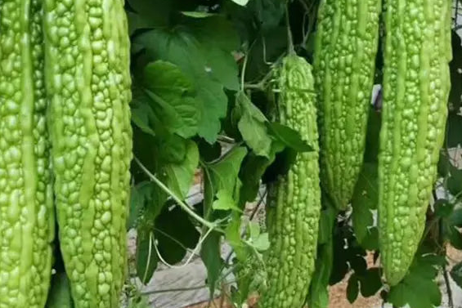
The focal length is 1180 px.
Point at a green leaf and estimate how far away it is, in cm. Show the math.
Position in the image: (200, 63)
Endpoints: (181, 24), (225, 113)
Apparent size = sqrt((225 - 181)^2 + (113 - 24)^2) = 99 px
True size ≈ 7.1 cm
Distance from the camera = focal length * true size / apparent size = 1180 * 7.1 / 99 = 84.6 cm
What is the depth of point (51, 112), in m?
0.724
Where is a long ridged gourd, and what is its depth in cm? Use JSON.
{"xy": [10, 121], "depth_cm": 72.4}
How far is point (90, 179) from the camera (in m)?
0.726
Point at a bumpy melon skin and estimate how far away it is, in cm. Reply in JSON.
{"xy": [84, 75], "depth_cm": 71.9}
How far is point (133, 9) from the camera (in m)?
0.823
